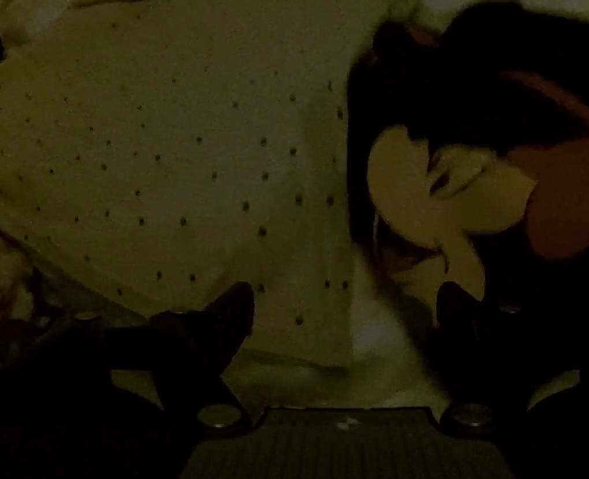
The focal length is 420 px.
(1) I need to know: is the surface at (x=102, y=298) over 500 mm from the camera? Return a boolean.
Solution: false
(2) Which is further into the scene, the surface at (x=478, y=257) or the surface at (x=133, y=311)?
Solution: the surface at (x=133, y=311)
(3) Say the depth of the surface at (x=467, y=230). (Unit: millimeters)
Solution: 168 mm
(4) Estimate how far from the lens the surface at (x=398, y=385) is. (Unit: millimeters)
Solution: 206 mm
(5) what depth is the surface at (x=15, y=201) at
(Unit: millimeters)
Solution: 275 mm
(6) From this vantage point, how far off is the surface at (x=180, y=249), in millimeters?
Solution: 247 mm
